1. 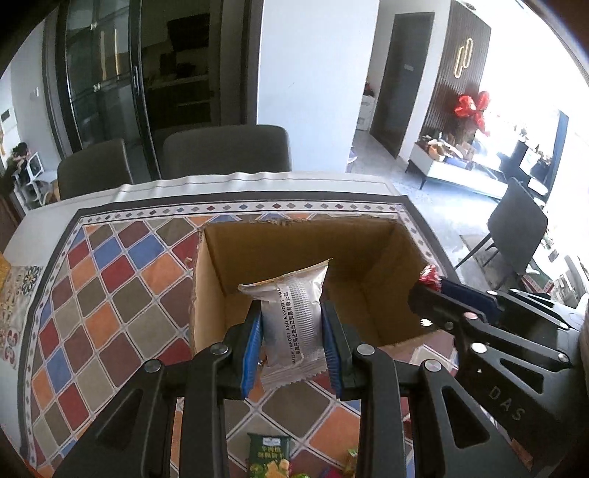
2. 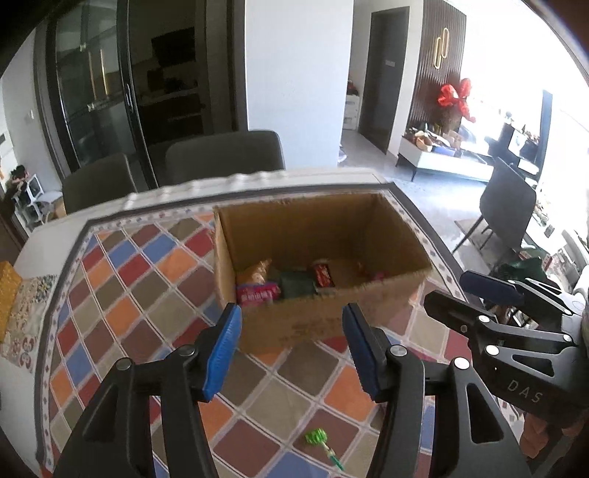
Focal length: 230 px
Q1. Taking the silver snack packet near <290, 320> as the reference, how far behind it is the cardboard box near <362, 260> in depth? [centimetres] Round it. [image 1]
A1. Roughly 20 cm.

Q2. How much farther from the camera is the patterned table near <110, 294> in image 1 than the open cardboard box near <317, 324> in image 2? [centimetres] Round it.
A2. 6 cm.

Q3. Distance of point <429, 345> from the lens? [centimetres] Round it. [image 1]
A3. Roughly 30 cm.

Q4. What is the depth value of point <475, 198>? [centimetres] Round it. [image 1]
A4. Roughly 218 cm.

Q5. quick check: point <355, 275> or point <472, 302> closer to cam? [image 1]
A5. Point <472, 302>.

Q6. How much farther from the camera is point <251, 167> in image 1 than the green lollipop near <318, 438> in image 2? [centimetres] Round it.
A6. 39 cm.

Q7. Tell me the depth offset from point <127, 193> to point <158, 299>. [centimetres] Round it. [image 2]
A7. Roughly -30 cm.

